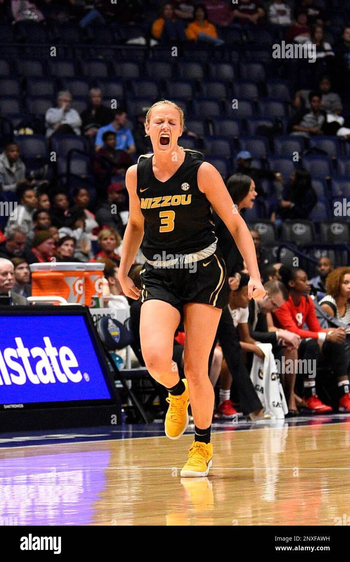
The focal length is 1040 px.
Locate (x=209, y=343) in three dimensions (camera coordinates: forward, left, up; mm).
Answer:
(5141, -173, -306)

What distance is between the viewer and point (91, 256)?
11.9 m

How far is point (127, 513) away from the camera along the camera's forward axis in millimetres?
3844

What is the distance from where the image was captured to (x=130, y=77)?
16.5 m

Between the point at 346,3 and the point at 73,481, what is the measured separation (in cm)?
1679

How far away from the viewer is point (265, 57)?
18.5m

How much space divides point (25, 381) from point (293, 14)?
13116 millimetres

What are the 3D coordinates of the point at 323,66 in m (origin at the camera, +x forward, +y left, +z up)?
(18.27, -2.61, 3.76)

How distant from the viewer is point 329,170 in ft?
53.5

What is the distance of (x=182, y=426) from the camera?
5.32m

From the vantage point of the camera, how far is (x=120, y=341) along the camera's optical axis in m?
9.06

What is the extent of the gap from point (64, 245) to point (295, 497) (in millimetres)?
6693

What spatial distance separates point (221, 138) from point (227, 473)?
10.8 m

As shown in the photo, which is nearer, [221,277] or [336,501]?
[336,501]

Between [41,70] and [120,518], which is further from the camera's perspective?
[41,70]

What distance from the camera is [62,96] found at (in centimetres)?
1444

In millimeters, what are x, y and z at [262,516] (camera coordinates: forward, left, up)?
(3688, -310, -834)

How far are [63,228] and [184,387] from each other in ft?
22.4

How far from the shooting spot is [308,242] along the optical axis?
13812 millimetres

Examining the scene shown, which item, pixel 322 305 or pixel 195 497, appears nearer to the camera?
pixel 195 497

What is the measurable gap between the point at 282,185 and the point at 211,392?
10.4 metres

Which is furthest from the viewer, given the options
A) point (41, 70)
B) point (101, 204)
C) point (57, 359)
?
point (41, 70)

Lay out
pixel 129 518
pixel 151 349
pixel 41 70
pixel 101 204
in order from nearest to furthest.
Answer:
pixel 129 518 < pixel 151 349 < pixel 101 204 < pixel 41 70
